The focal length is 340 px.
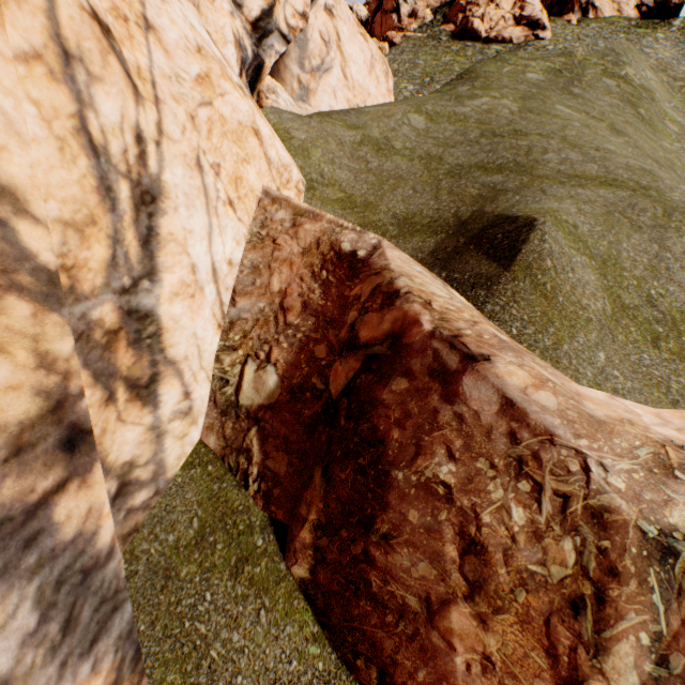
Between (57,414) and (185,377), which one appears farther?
(185,377)

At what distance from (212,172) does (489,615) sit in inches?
292

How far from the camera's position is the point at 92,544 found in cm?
281

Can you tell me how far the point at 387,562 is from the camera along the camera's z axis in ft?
11.8

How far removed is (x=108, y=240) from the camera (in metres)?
4.14

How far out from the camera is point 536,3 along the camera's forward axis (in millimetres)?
45812

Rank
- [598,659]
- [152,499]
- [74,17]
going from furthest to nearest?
1. [152,499]
2. [74,17]
3. [598,659]

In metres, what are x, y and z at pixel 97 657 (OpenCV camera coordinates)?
(-1.94, 2.50, 2.71)

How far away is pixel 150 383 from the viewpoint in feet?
16.0

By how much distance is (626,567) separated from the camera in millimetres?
3021

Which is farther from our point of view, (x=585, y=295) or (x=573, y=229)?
(x=573, y=229)

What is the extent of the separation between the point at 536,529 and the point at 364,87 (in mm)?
21857

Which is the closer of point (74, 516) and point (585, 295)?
point (74, 516)

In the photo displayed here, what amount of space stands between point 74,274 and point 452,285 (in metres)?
5.87

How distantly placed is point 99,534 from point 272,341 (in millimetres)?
3653

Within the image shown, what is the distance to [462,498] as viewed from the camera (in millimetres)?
3451

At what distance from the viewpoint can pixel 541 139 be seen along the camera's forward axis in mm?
11453

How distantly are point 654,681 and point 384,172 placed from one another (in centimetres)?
1185

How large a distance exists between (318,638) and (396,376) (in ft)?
9.74

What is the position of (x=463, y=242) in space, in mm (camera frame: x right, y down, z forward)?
(2664, -2195, 7512)

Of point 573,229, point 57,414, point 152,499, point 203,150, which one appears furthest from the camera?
point 573,229

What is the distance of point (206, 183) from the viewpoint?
19.9 feet

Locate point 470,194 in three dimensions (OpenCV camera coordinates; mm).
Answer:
(3498, -4054, 9367)
